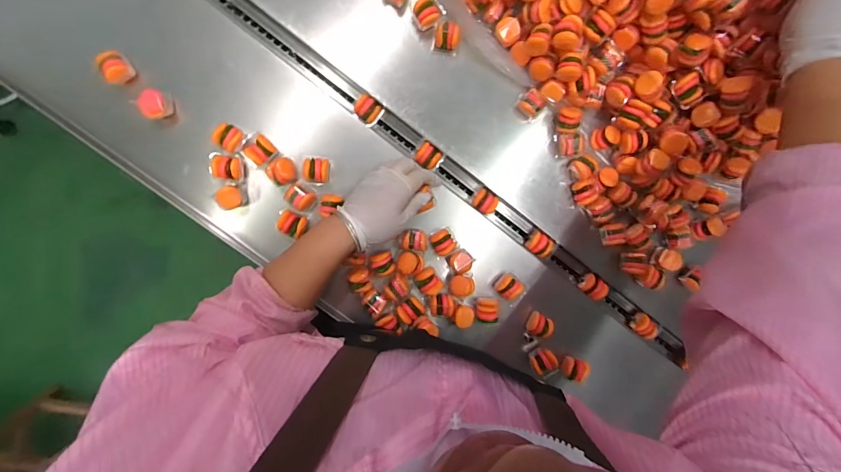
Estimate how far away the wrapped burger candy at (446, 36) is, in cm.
51.5
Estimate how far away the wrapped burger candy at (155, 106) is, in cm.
48.8
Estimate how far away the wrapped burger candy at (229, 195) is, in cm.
50.1
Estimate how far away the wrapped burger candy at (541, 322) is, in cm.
55.5
